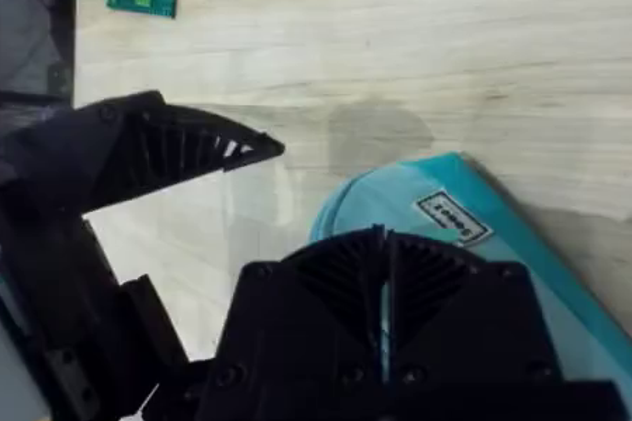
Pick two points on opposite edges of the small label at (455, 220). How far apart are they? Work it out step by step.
Real size: about 3.4 cm
Edge pixels: (426, 197), (481, 241)
Size in pixels = sqrt((481 - 426)^2 + (241 - 197)^2) = 70 px
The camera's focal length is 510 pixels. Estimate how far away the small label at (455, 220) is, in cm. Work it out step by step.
Distance = focal length * real size / size in pixels = 510 * 3.4 / 70 = 24.8 cm
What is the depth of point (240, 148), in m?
0.217
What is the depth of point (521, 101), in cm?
26.3
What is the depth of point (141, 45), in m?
0.550
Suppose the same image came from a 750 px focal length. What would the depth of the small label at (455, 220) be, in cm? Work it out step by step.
Distance = focal length * real size / size in pixels = 750 * 3.4 / 70 = 36.4 cm
